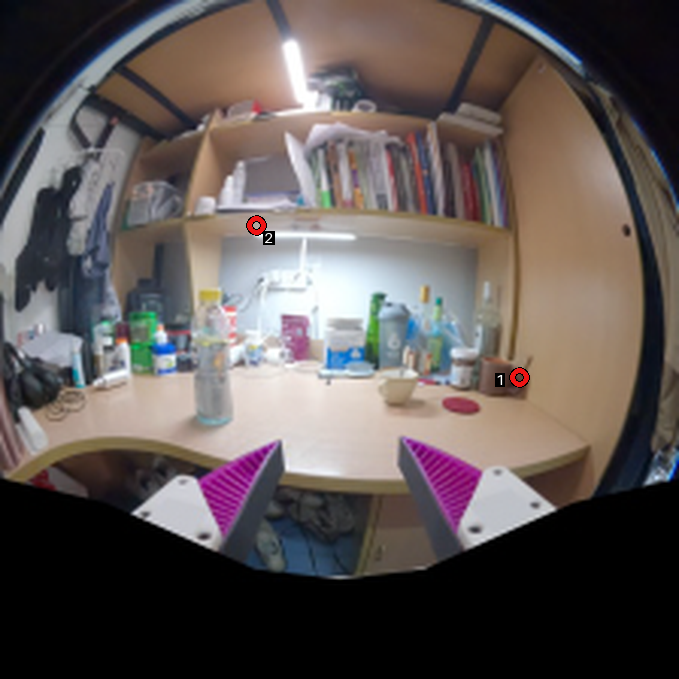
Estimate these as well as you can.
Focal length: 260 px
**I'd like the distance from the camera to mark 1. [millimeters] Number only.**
621

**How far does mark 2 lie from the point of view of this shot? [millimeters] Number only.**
744

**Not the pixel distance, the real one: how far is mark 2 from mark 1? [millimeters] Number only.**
908

